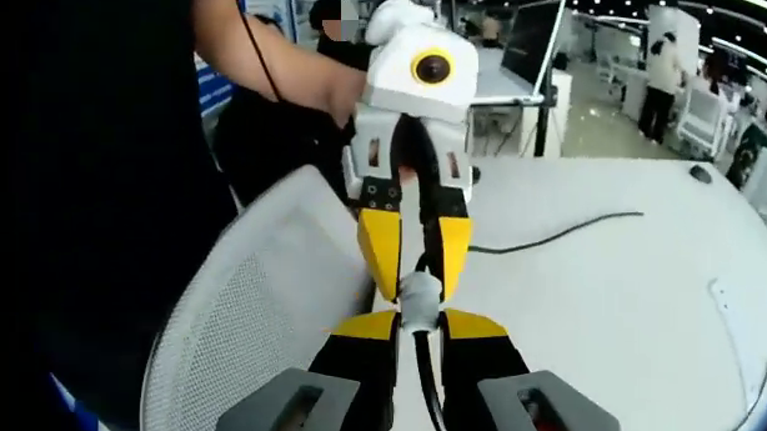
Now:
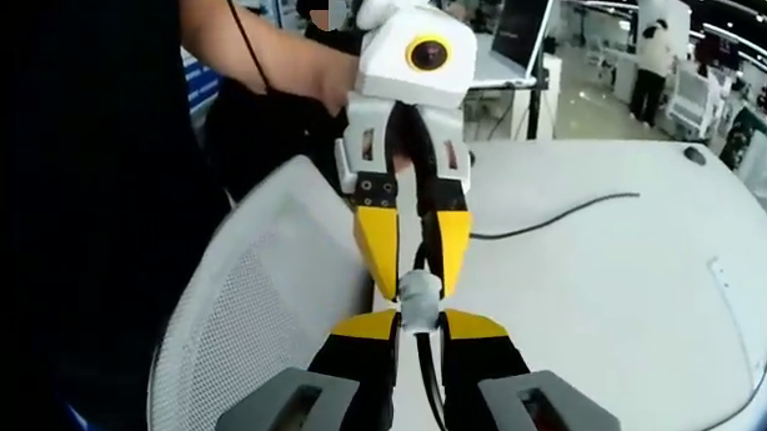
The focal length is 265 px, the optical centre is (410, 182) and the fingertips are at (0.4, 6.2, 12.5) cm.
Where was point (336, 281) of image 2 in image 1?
[338, 288]
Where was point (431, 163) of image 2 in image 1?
[434, 171]
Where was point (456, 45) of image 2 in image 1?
[459, 60]
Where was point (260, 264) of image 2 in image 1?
[264, 267]
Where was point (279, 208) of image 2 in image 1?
[285, 214]
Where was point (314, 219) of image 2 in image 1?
[319, 226]
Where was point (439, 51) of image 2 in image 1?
[442, 66]
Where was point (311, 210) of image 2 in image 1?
[316, 218]
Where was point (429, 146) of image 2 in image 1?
[432, 156]
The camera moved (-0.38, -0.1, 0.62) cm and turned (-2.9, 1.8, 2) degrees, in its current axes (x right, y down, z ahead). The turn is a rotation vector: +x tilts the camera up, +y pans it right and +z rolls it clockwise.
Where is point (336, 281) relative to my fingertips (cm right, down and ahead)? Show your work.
Match in image 1: (338, 288)
Lens distortion: small
Corrected for the turn = (338, 288) rotated by (2.9, -1.8, -2) degrees = (334, 276)
Parallax in y = 276 - 281 = -5 px, too small to triangulate
Estimated depth ≈ 30.8 cm
Right of the camera ≈ -9.3 cm
Down from the camera ≈ 12.4 cm
From the fingertips = (right, down, depth) - fingertips = (-9.3, 12.4, 30.8) - (0.4, 6.2, 12.5) = (-9.7, 6.2, 18.3) cm
Would closing now pinch that exact spot? no
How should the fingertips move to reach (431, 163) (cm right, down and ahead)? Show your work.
Match in image 1: (434, 171)
Lens distortion: small
Corrected for the turn = (434, 171) rotated by (2.9, -1.8, -2) degrees = (425, 157)
Parallax in x = 425 - 431 = -6 px, too small to triangulate
Estimated depth ≈ 15.7 cm
Right of the camera = (x - centre x) · depth / focal length = (431 - 410) · 15.7 / 265 = 1.2 cm
Down from the camera = (y - centre y) · depth / focal length = (163 - 182) · 15.7 / 265 = -1.1 cm
From the fingertips = (right, down, depth) - fingertips = (1.2, -1.1, 15.7) - (0.4, 6.2, 12.5) = (0.8, -7.3, 3.2) cm
Would closing now pinch that exact spot? no
